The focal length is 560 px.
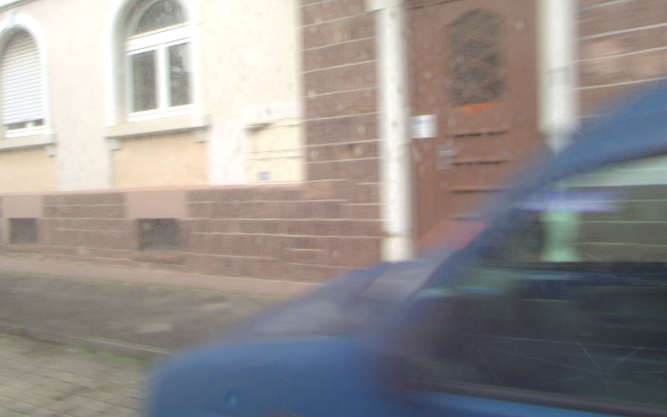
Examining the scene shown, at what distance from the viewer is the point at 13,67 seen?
894 centimetres

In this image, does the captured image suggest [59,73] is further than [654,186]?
Yes

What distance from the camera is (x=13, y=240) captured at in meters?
8.96

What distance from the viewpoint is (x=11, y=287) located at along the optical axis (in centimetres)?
753

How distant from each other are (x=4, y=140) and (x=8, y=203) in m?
0.98

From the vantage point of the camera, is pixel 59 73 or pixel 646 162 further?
pixel 59 73

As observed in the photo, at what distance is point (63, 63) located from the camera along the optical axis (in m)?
8.03

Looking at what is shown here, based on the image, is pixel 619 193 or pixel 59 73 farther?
pixel 59 73

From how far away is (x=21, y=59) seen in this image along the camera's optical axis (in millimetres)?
8809

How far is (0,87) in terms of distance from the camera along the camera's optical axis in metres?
9.05

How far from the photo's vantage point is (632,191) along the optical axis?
1.19 m

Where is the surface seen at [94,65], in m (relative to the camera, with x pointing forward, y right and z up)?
(7.68, -3.36, 1.94)

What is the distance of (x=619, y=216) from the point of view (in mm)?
1208

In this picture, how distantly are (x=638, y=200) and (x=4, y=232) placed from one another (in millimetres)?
9878

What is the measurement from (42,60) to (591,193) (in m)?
9.00

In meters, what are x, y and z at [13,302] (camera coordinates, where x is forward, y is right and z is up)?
(6.55, -3.83, -1.08)

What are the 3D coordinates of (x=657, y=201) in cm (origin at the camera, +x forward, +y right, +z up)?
(117, 67, 1)

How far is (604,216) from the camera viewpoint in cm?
121

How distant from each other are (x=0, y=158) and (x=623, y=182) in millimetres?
9979

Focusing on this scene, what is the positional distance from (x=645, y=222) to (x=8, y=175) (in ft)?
32.2

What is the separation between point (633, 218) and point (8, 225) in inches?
383
